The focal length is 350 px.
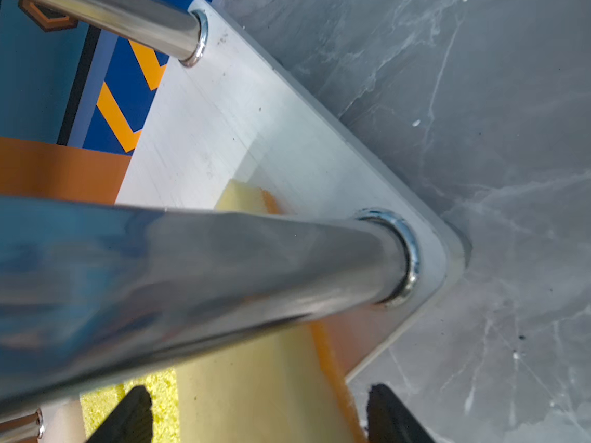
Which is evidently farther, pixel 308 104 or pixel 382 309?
pixel 308 104

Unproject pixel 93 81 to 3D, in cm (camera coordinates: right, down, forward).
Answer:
(-20.1, -13.0, 32.0)

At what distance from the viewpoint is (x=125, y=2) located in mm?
156

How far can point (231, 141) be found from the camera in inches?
6.80

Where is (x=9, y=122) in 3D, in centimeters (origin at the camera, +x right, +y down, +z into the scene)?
(-27.7, -8.9, 30.5)

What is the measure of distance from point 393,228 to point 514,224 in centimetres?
7.0

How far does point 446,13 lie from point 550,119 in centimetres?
6.6

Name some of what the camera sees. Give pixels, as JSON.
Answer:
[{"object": "tan sponge", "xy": [257, 440]}]

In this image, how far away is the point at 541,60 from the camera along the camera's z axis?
0.149 m

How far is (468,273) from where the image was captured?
16.6 cm

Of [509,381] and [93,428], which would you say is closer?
[509,381]

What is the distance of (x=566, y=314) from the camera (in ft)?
0.477

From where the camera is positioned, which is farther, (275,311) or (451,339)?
(451,339)

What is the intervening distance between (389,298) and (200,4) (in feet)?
0.589

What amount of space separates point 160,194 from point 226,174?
68mm

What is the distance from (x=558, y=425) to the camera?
14.8cm

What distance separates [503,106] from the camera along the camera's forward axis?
15.7 cm

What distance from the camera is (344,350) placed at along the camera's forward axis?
0.130 meters
